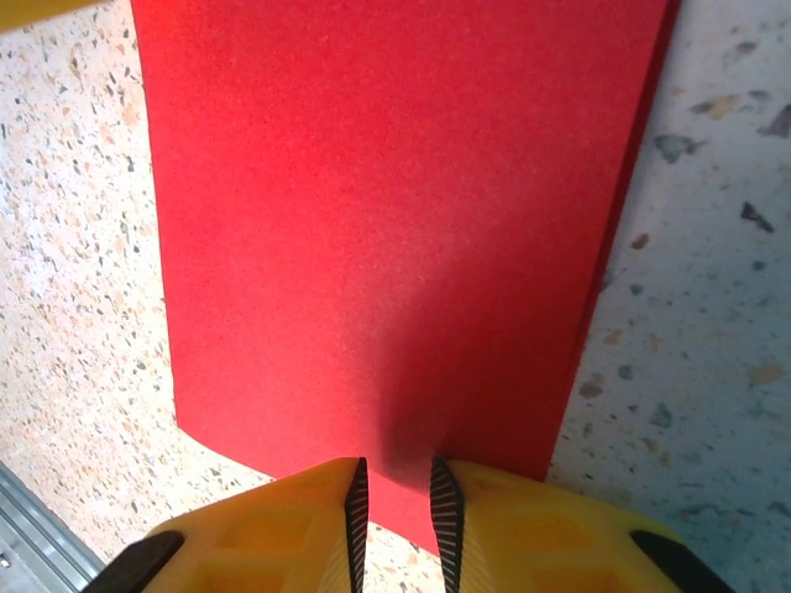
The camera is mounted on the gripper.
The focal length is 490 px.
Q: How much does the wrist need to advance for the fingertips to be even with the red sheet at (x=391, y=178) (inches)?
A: 0.3 in
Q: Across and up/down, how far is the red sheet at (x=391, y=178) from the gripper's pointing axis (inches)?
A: left 0.1 in, up 2.2 in
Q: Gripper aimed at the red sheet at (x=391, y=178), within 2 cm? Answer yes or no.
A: no
